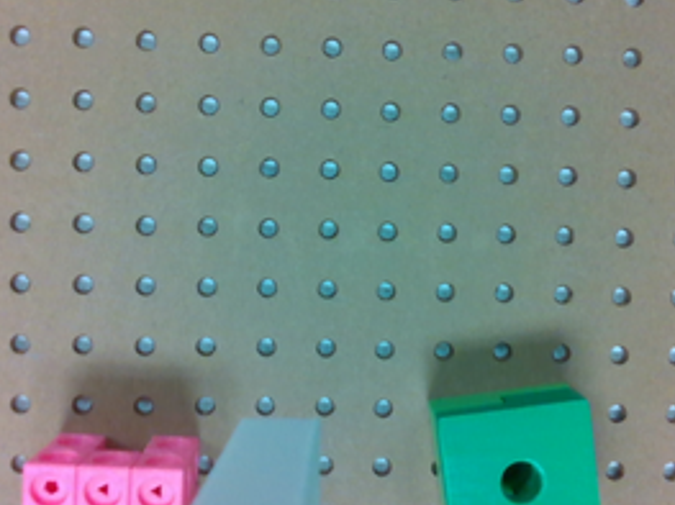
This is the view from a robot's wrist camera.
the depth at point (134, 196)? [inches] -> Approximately 13.0 in.
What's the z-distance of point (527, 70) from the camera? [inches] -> Approximately 13.0 in.
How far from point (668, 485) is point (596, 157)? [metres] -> Approximately 0.147 m.
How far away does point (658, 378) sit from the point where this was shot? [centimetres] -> Approximately 34.2 cm.
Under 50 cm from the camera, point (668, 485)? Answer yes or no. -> Yes.
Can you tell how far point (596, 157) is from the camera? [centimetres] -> Approximately 33.4 cm.
